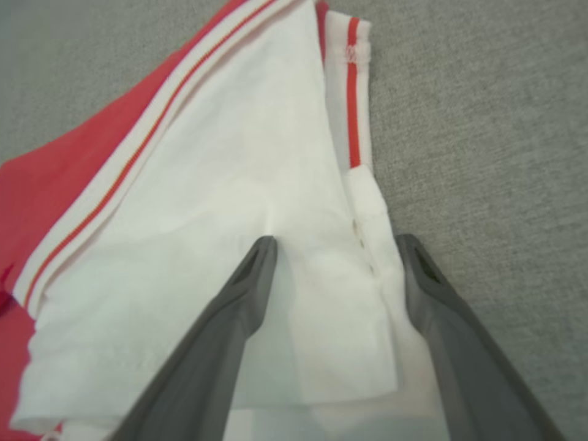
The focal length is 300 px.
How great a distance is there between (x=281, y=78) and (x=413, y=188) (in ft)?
0.193

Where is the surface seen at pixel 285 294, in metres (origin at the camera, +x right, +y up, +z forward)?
(-0.002, -0.024, 0.098)

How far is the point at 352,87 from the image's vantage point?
0.345 ft

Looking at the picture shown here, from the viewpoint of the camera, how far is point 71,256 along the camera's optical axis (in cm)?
12.6

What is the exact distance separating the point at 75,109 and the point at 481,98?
7.87 inches

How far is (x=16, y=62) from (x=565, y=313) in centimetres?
34.9

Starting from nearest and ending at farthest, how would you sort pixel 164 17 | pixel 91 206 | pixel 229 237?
pixel 229 237, pixel 91 206, pixel 164 17

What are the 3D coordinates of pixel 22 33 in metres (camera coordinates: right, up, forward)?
(-0.218, 0.150, 0.250)

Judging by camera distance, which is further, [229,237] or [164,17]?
[164,17]

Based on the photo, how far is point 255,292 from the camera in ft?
0.275

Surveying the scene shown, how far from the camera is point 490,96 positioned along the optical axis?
9.0 cm

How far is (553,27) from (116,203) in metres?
0.167

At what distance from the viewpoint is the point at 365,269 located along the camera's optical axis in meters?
0.090

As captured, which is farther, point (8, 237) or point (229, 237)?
point (8, 237)

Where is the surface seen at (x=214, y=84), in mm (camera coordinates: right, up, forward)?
(-28, 49, 111)

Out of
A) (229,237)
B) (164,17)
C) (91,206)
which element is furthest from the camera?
(164,17)

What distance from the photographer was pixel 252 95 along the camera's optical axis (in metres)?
0.109

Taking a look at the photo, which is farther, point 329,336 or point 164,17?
point 164,17

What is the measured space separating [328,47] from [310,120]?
0.029 m

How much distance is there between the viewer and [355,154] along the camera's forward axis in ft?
0.329

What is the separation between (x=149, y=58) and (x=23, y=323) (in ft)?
0.459

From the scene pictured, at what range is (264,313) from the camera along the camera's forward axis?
0.296ft

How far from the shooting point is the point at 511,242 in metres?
0.080
